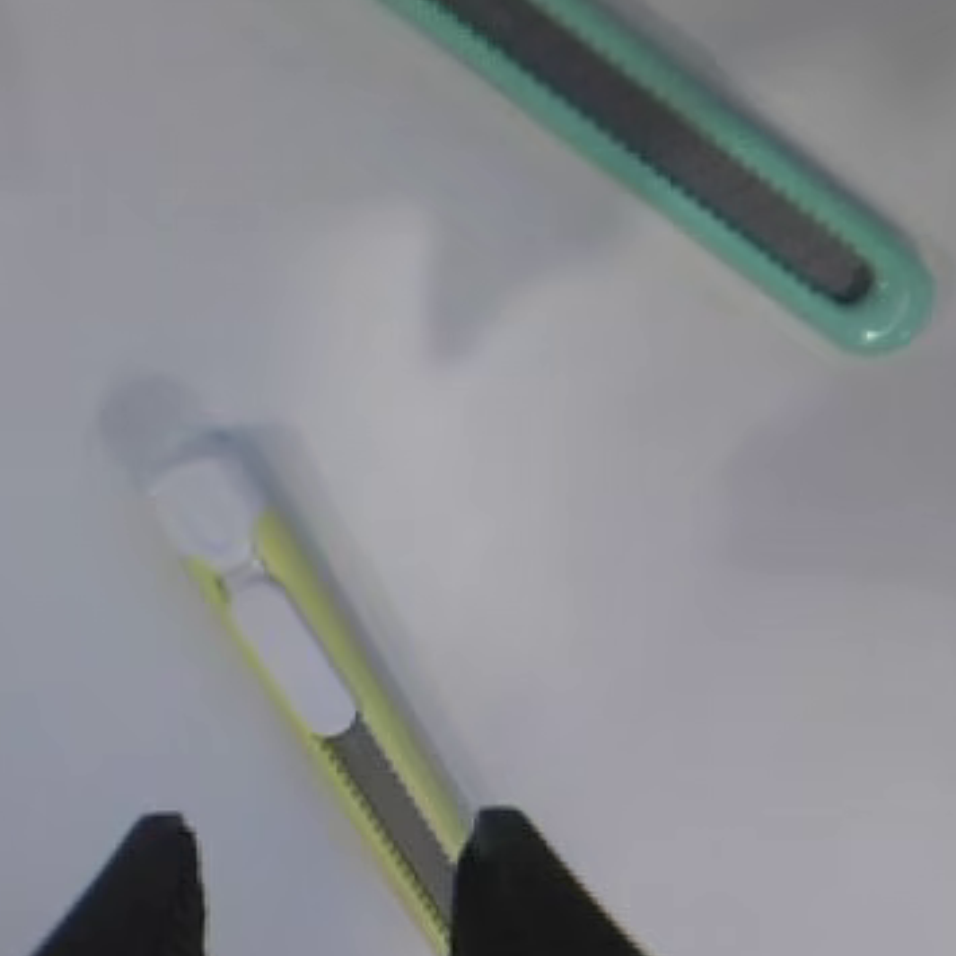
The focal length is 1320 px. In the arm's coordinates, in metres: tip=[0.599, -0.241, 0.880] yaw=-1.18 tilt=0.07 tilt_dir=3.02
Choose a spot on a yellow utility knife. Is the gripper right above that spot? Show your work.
Yellow utility knife: at (324, 714)
Spot straight below the gripper: (329, 479)
Error right in the picture ~ 0.000 m
Error up in the picture ~ -0.031 m
Picture right, in the arm's axes = (cos(yaw), sin(yaw)) = (cos(-1.18), sin(-1.18)) = (0.381, -0.925)
Picture up, in the arm's axes = (-sin(yaw), cos(yaw)) = (0.925, 0.381)
Move = error right * picture right + error up * picture up = 0.000 * (0.381, -0.925) + (-0.031) * (0.925, 0.381) = (-0.029, -0.012) m
New position = tip + move = (0.599, -0.241) + (-0.029, -0.012) = (0.570, -0.253) m
Length of the move = sqrt((-0.029)**2 + (-0.012)**2) = 0.031 m
Lined up (within 0.02 m)? 0.031 >= 0.02, so no
